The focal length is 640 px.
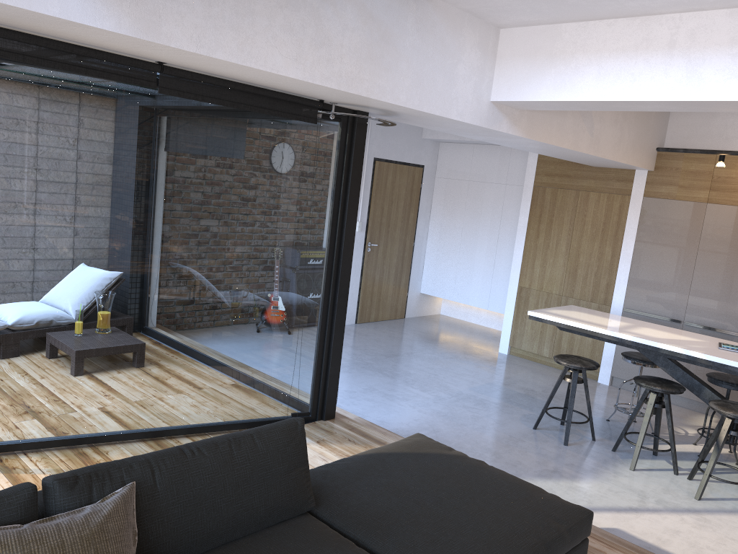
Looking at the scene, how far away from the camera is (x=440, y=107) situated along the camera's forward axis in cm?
378

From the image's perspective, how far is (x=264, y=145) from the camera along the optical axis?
3793 mm

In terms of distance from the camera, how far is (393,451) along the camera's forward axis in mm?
3045

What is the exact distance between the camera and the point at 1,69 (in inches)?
121

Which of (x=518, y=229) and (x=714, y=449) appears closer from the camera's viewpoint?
(x=714, y=449)

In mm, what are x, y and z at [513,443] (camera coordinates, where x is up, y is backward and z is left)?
(-1190, -4842, -1095)

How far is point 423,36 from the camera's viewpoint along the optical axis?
3.55 metres

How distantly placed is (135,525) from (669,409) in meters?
3.98

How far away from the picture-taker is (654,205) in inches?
251

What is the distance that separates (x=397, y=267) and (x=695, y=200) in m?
3.78

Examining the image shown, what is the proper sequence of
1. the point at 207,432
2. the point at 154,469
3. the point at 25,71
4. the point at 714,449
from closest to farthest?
the point at 154,469 → the point at 25,71 → the point at 207,432 → the point at 714,449

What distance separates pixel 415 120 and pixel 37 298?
2.49 meters

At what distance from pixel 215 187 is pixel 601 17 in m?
2.38

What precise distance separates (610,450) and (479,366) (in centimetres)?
212

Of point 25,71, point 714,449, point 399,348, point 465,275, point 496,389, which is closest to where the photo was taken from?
point 25,71

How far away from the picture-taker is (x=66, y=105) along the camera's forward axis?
324 centimetres

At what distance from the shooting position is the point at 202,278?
376 centimetres

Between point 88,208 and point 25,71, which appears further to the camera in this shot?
point 88,208

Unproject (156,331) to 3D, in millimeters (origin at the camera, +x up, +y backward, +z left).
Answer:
(-258, -3692, 1230)

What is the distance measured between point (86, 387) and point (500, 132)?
3.04 meters

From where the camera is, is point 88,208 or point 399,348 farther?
point 399,348

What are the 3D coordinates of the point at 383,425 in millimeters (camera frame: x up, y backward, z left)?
(-1066, -4900, -108)

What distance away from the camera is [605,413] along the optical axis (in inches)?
229
